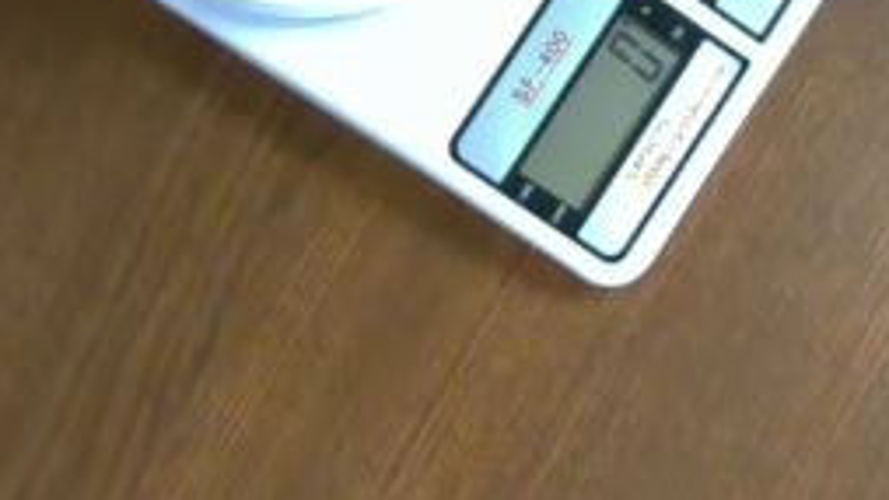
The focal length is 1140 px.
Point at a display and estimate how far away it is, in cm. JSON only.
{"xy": [621, 85], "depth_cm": 30.7}
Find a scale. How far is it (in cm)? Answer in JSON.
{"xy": [540, 26], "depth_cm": 30.4}
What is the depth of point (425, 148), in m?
0.301
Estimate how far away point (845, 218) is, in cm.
32.6
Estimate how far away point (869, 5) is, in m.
0.328
